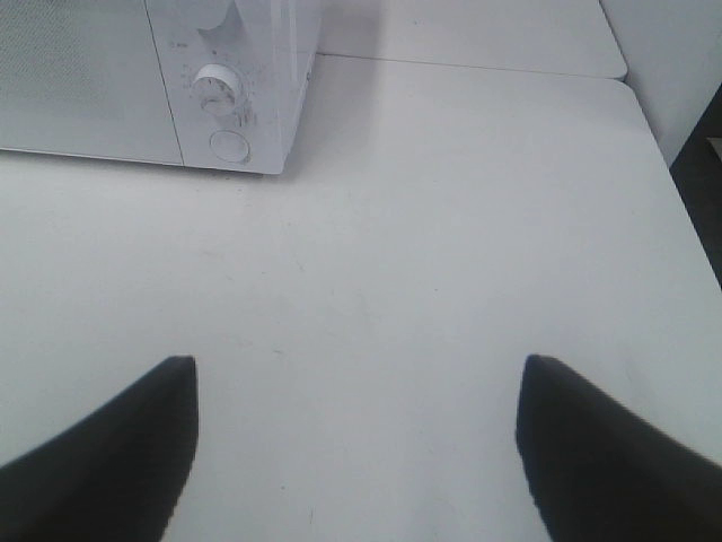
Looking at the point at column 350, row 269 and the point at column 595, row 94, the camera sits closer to the point at column 350, row 269.
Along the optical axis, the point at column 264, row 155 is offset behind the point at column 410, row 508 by 155 millimeters.
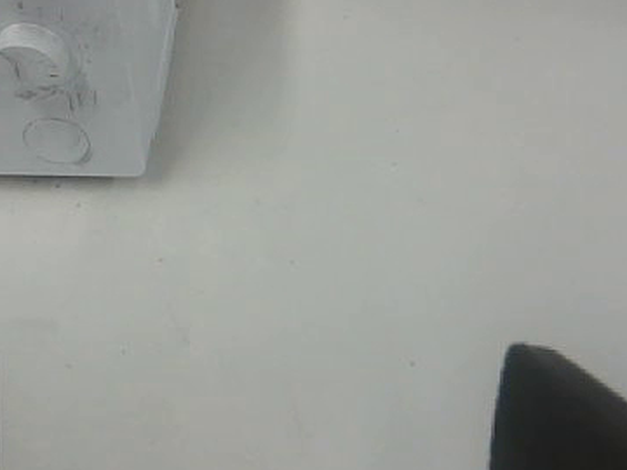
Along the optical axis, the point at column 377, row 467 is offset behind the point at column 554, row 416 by 308 millimeters.
